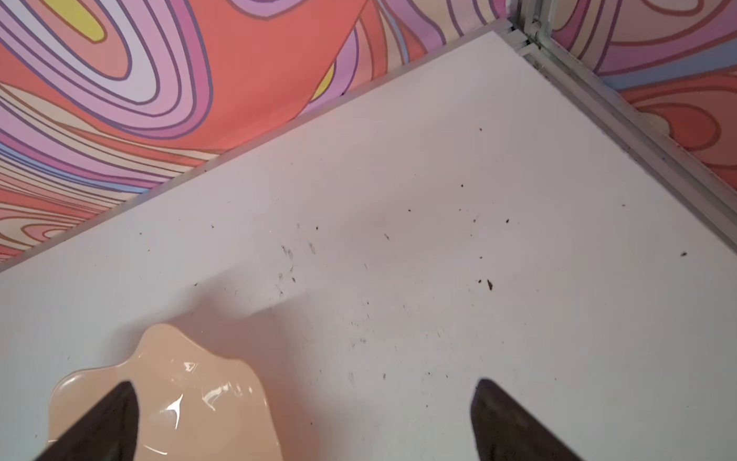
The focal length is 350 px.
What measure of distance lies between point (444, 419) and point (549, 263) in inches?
5.37

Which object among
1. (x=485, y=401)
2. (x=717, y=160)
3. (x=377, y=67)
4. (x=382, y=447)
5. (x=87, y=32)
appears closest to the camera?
(x=485, y=401)

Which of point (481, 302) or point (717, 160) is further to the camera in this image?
point (717, 160)

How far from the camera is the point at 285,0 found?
0.349 m

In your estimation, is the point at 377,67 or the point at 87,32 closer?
the point at 87,32

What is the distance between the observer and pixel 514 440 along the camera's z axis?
0.088m

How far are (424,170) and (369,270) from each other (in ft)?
0.367

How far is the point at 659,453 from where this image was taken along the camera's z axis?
0.825 ft

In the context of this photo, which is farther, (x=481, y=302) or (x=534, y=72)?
(x=534, y=72)

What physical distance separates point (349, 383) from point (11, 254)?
575mm

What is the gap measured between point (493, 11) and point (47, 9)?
0.496m

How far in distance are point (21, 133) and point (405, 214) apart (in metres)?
0.454

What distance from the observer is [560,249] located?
1.020ft

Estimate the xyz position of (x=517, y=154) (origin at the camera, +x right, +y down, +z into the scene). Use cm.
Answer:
(13.3, -6.8, 35.4)

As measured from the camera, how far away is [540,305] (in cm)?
29.6

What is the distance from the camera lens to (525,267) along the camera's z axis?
1.015 feet

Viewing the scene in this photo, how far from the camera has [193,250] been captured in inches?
14.95

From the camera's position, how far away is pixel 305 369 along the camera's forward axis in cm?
30.3

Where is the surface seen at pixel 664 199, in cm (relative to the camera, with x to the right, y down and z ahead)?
(21.7, -2.4, 31.3)

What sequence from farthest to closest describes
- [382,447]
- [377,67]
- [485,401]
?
[377,67], [382,447], [485,401]

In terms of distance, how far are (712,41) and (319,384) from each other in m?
0.390

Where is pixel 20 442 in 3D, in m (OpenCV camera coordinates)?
(-0.358, 0.206, 0.319)

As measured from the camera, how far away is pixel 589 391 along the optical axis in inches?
10.59
